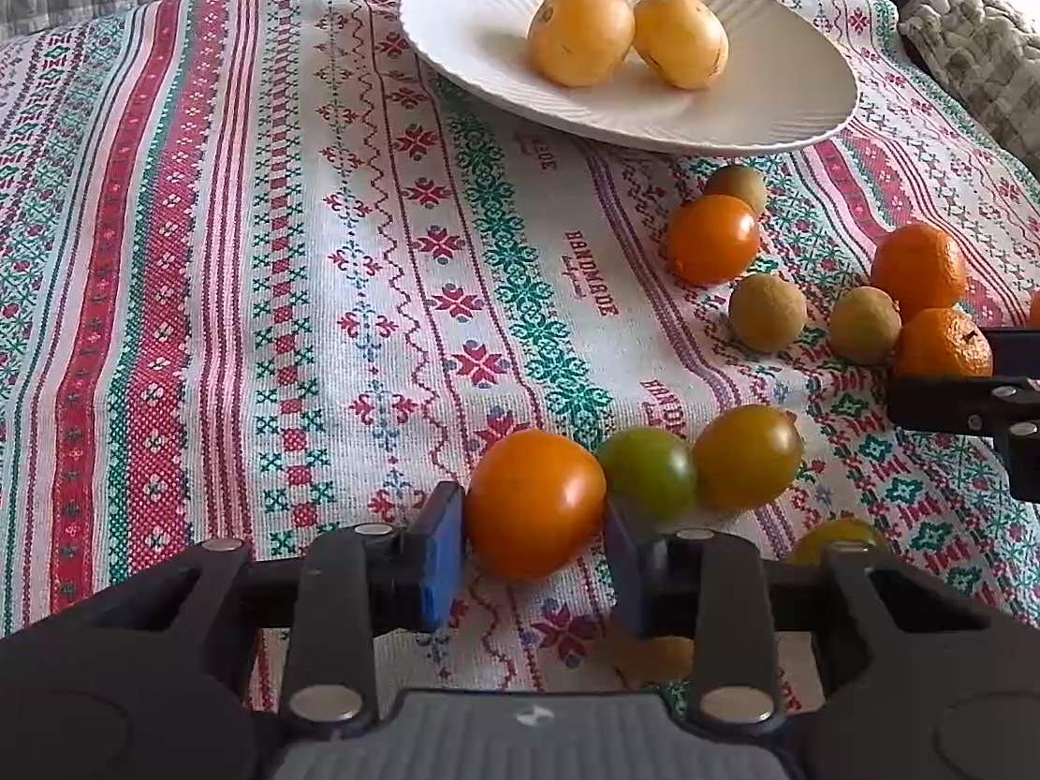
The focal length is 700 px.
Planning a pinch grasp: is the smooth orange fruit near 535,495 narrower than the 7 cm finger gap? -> yep
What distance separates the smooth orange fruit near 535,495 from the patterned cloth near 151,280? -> My estimate is 15.4 cm.
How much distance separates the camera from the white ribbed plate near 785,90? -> Around 29.8 cm.
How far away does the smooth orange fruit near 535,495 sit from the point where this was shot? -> It's 14.5 cm away.
